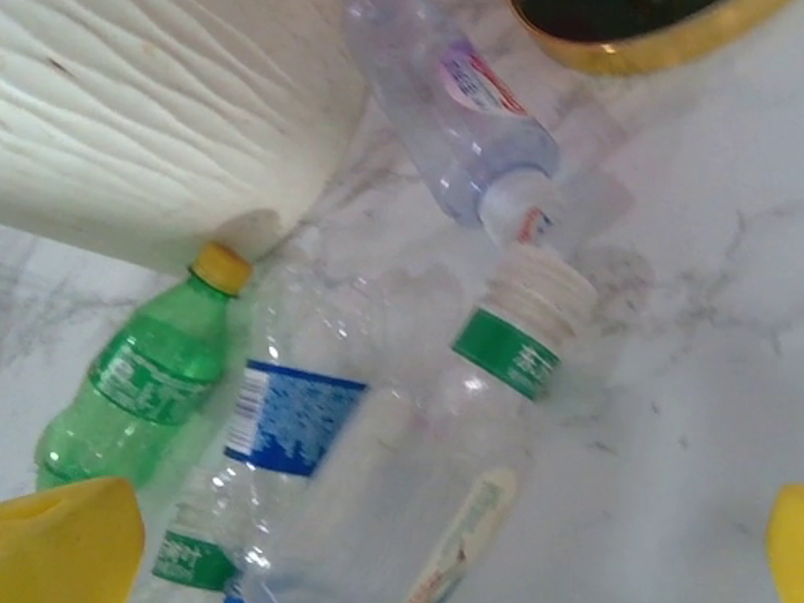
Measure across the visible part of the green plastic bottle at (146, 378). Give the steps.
Actual size ~ 5.6 cm
Endpoints: (104, 348), (192, 411)
Size in pixels = sqrt((192 - 104)**2 + (411 - 348)**2) = 108 px
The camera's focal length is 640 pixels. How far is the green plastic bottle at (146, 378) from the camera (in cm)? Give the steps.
Depth = focal length * actual size / size in pixels = 640 * 5.6 / 108 = 33.2 cm
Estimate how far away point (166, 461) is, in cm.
37.1
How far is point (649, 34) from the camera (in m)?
0.260
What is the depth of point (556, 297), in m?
0.227
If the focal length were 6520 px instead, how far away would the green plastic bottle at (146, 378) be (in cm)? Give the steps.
Depth = focal length * actual size / size in pixels = 6520 * 5.6 / 108 = 338.1 cm
